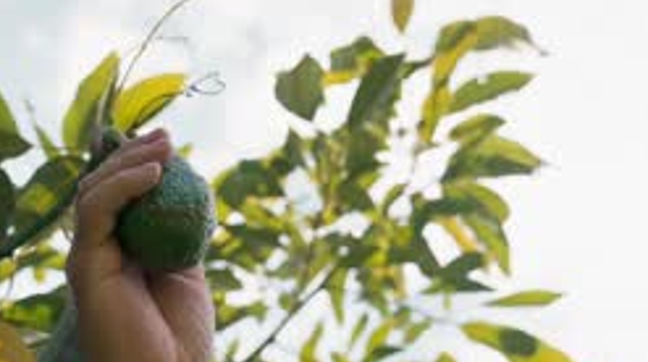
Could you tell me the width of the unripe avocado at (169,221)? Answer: Approximately 6.1 centimeters
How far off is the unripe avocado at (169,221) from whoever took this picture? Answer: Approximately 135.6 centimeters
